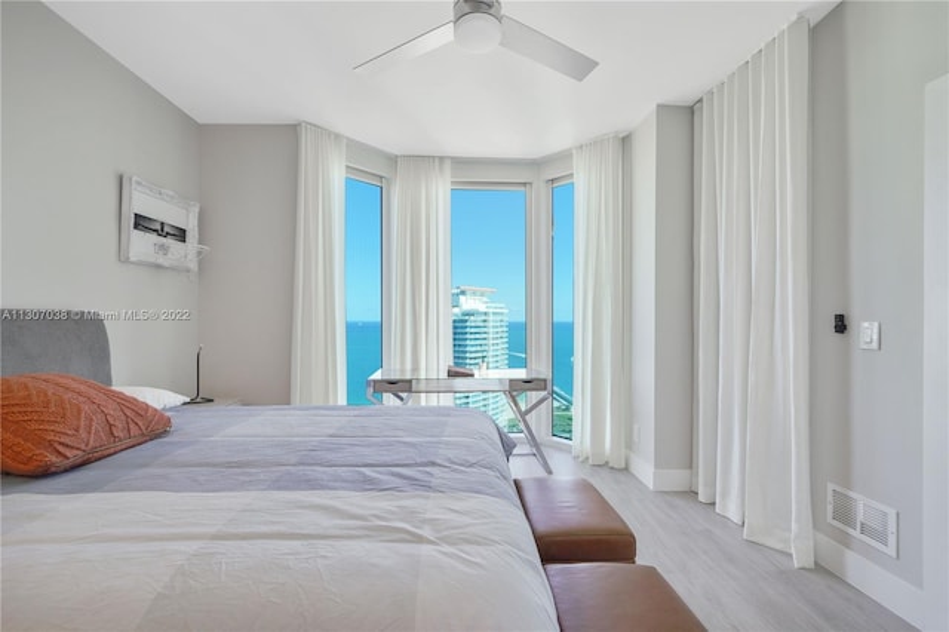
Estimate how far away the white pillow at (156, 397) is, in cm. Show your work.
Edge pixels: (115, 386), (185, 403)
Real size ~ 33.9 cm
Apparent size = sqrt((185 - 115)**2 + (403 - 386)**2) = 72 px
Focal length ~ 460 px
Depth = focal length * real size / apparent size = 460 * 33.9 / 72 = 216.6 cm
